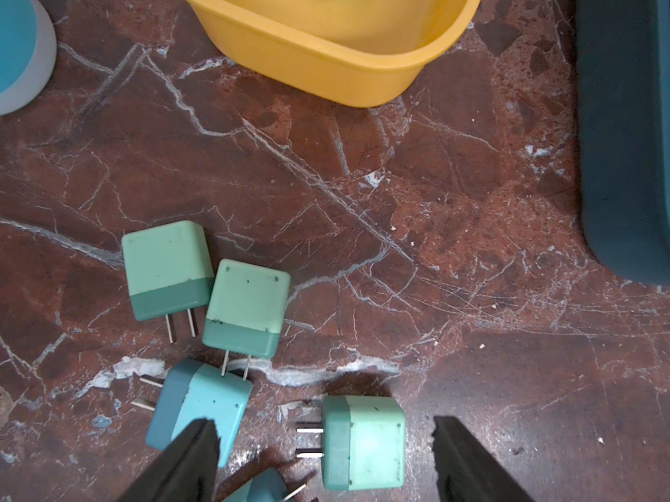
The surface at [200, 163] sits 200 millimeters from the camera.
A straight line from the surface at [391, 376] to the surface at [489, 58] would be 210 millimeters long.
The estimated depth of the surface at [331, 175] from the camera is 208 millimeters.
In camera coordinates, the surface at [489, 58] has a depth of 222 millimeters.
